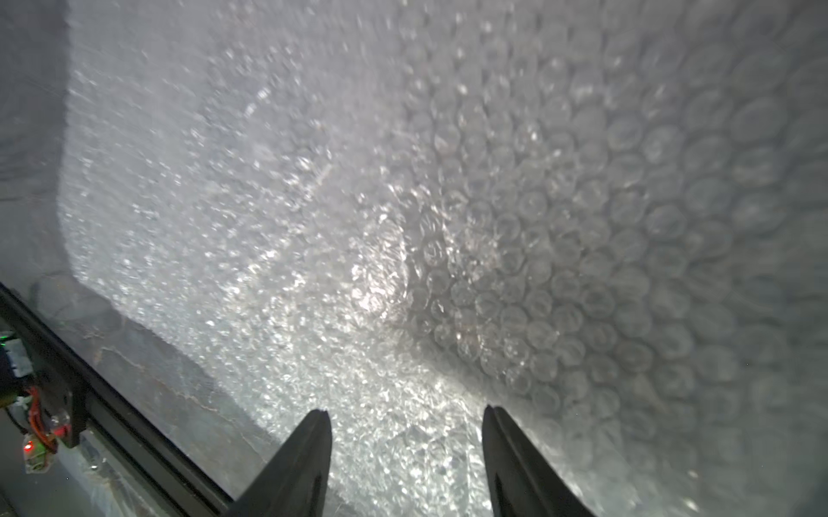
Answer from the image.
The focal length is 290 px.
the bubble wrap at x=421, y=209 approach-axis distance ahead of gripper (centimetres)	5
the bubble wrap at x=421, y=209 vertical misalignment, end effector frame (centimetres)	up: 5
